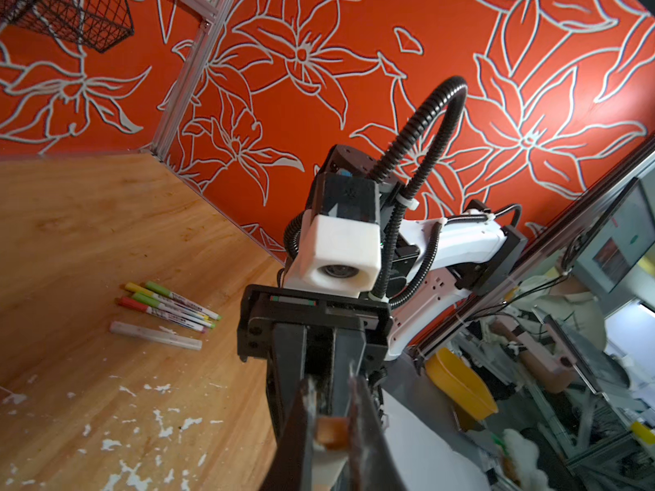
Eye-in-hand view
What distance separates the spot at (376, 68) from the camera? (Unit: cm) approx. 67.6 centimetres
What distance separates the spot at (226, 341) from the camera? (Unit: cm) approx. 51.7 centimetres
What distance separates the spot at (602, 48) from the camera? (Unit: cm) approx. 57.8 centimetres
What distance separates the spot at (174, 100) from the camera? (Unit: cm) approx. 77.6 centimetres
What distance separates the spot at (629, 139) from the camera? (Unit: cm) approx. 62.3 centimetres
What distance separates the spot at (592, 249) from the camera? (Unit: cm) approx. 59.1 centimetres
